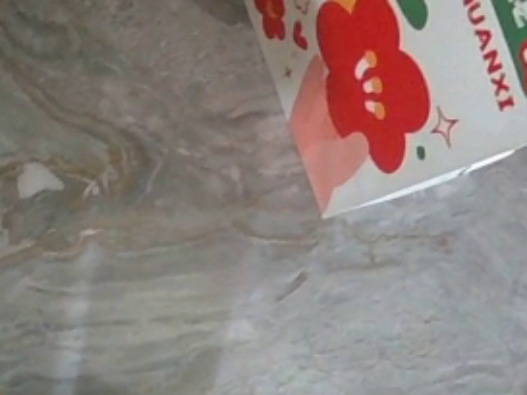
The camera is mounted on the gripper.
(1) Between the point at column 400, row 270 and the point at column 508, row 33, what's closest to the camera? Use a full sentence.
Solution: Out of the point at column 400, row 270 and the point at column 508, row 33, closest to the camera is the point at column 508, row 33.
(2) how far away is the point at column 299, row 55 from the camera in this shot
No need to be exact. Use a full sentence.
Solution: The distance between the lens and the point at column 299, row 55 is 41 centimetres.
(3) What's the z-distance of the point at column 454, row 27 from the camera? No need to be exact. Use a full sentence.
Solution: The depth of the point at column 454, row 27 is 29 centimetres.
